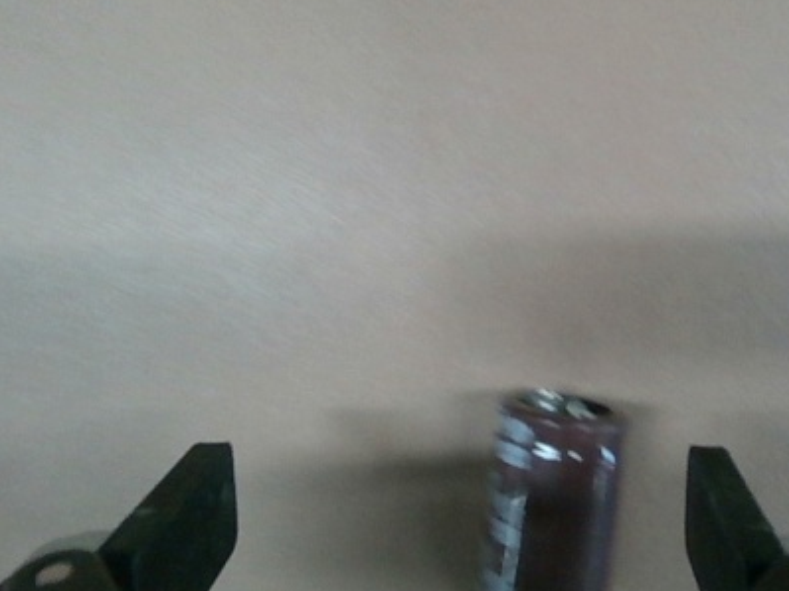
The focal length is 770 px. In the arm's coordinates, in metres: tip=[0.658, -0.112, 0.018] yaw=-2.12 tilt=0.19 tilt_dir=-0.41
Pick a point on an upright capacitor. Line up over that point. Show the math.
Upright capacitor: at (550, 526)
Going straight down, the gripper lands at: (469, 461)
Offset right in the picture ≈ 0.019 m
Offset up in the picture ≈ -0.008 m
Picture right, in the arm's axes = (cos(yaw), sin(yaw)) = (cos(-2.12), sin(-2.12)) = (-0.522, -0.853)
Picture up, in the arm's axes = (-sin(yaw), cos(yaw)) = (0.853, -0.522)
Move = offset right × picture right + offset up × picture up = 0.019 × (-0.522, -0.853) + (-0.008) × (0.853, -0.522) = (-0.017, -0.012) m
Target = tip + move = (0.658, -0.112) + (-0.017, -0.012) = (0.641, -0.124) m
Distance to move = √((-0.017)² + (-0.012)²) = 0.021 m
Lined up before moving (within 0.02 m)? 0.021 ≥ 0.02, so no
